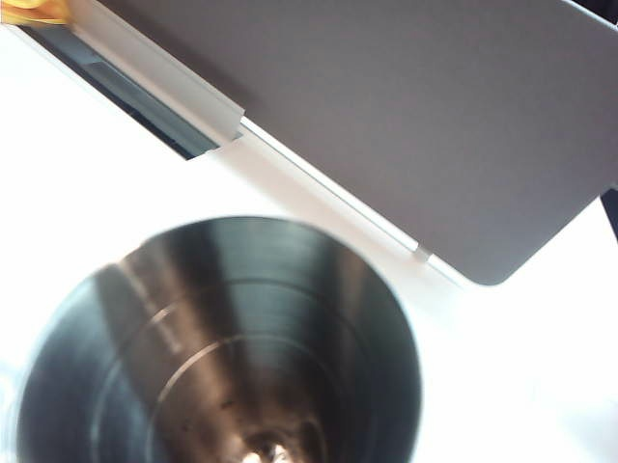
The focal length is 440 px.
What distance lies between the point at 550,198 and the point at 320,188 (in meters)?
0.301

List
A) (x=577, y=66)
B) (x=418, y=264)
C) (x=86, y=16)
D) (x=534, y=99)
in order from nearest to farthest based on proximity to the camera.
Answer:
1. (x=577, y=66)
2. (x=534, y=99)
3. (x=418, y=264)
4. (x=86, y=16)

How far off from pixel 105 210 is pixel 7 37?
1.174 feet

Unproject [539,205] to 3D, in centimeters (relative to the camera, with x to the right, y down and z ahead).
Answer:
(24.9, -2.7, 48.8)

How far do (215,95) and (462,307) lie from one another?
0.445 m

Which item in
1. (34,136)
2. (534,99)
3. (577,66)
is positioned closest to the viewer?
(577,66)

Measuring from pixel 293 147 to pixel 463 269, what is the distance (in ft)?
0.949

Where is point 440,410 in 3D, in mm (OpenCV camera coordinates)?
(131, 188, 458)

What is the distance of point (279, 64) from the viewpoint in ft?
1.875

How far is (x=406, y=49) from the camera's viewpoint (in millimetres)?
480

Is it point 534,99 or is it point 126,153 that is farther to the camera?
point 126,153

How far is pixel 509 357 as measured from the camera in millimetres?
548

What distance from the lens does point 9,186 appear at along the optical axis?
1.489ft

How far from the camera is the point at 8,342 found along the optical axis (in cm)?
35.3

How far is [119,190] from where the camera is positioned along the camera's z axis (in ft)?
1.657

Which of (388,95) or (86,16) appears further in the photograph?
(86,16)

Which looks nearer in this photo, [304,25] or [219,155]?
[304,25]

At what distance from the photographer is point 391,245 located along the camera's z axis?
24.26 inches

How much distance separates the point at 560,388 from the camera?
0.544 meters

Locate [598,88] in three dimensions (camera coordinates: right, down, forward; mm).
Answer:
(263, -132, 408)

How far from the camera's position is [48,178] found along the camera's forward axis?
47.9 cm

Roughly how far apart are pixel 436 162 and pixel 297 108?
0.199 meters

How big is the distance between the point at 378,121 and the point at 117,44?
1.395 ft
